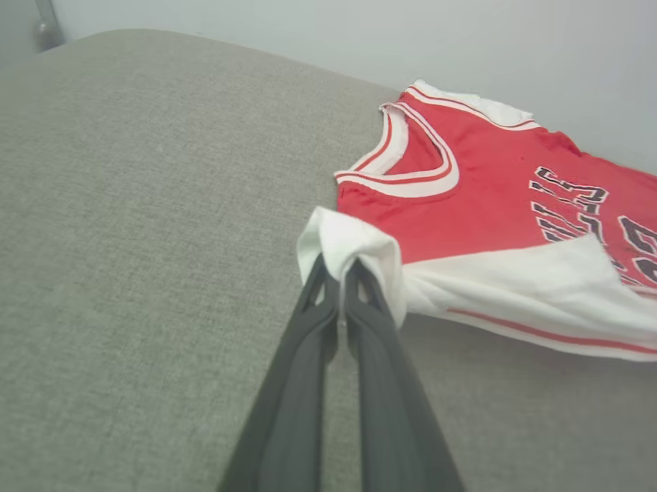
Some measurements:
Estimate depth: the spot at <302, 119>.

292 mm.

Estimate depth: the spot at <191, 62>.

342 mm.

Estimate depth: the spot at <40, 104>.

256 mm.

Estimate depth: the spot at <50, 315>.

157 mm.

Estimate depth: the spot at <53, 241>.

178 mm.

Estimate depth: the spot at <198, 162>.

232 mm.

